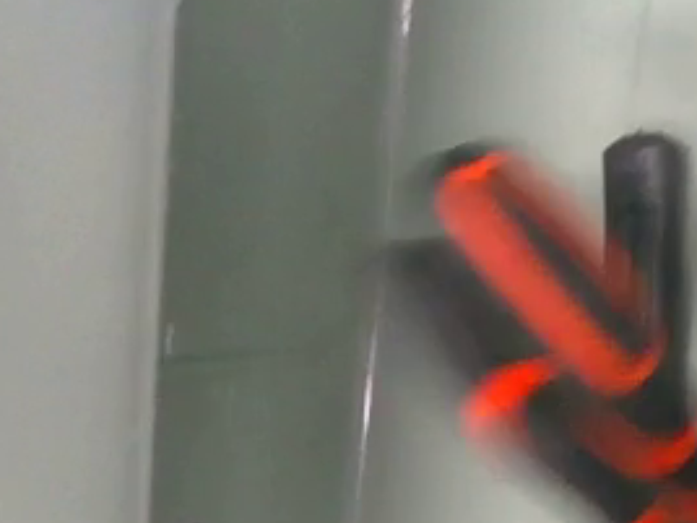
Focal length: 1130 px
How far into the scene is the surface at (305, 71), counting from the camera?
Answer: 11.2 in
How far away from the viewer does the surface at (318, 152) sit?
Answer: 11.5 in
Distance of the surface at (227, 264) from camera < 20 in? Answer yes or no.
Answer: yes
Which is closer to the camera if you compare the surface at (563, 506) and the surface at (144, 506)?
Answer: the surface at (144, 506)
